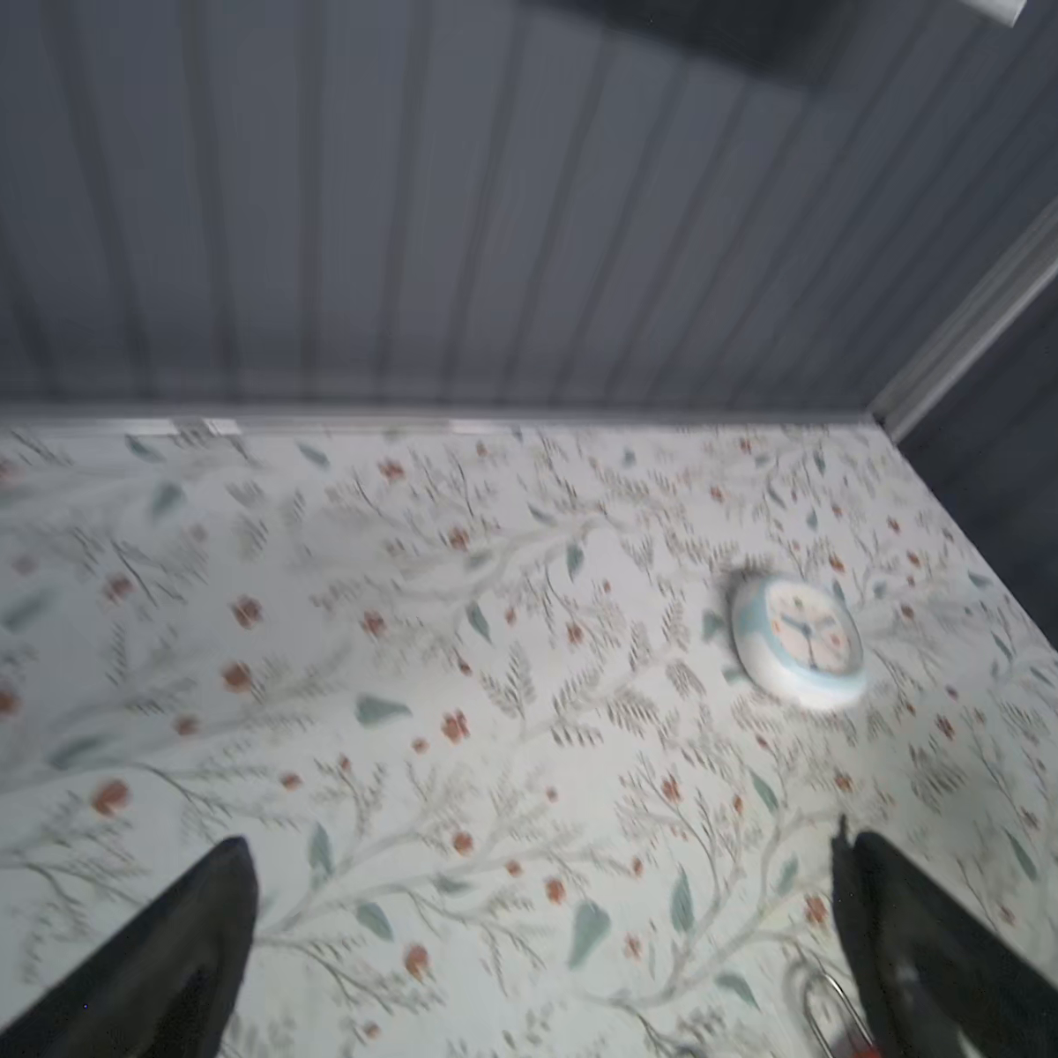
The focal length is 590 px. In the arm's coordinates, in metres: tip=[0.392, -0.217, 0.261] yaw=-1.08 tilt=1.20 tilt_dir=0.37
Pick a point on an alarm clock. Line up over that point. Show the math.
Alarm clock: at (797, 646)
Going straight down, the gripper lands at: (386, 1012)
Error right in the image: about 0.265 m
Error up in the image: about 0.205 m
Image right, in the arm's axes = (cos(yaw), sin(yaw)) = (cos(-1.08), sin(-1.08)) = (0.471, -0.882)
Image up, in the arm's axes = (-sin(yaw), cos(yaw)) = (0.882, 0.471)
Move = error right * image right + error up * image up = 0.265 * (0.471, -0.882) + 0.205 * (0.882, 0.471) = (0.306, -0.137) m
Target = tip + move = (0.392, -0.217) + (0.306, -0.137) = (0.698, -0.354) m
Distance to move = sqrt(0.306^2 + (-0.137)^2) = 0.335 m
Lined up to begin with (within 0.02 m)? 0.335 >= 0.02, so no
